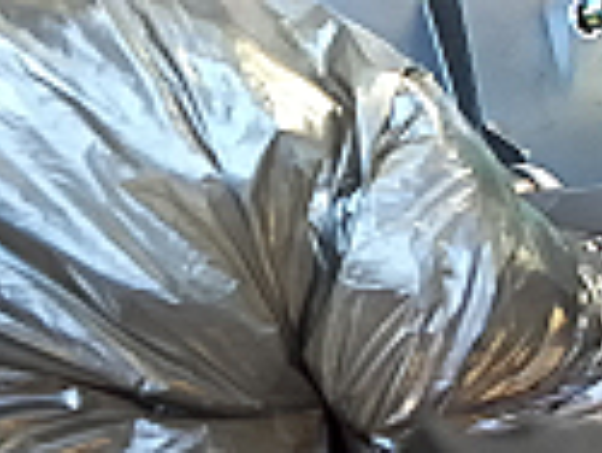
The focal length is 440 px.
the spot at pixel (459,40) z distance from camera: 494mm
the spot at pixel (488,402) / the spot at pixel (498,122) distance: 449mm
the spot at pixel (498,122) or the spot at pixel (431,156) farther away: the spot at pixel (498,122)
